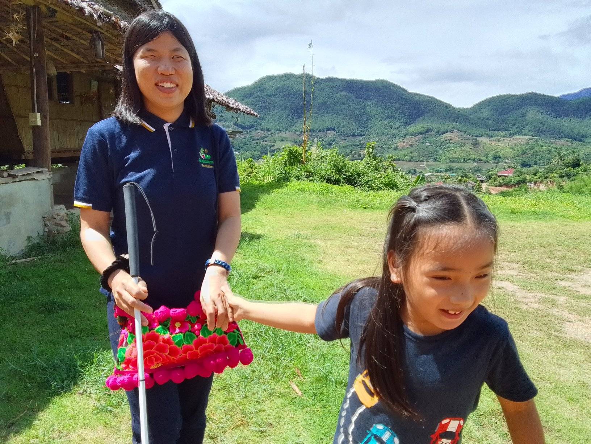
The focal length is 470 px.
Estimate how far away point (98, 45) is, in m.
5.859
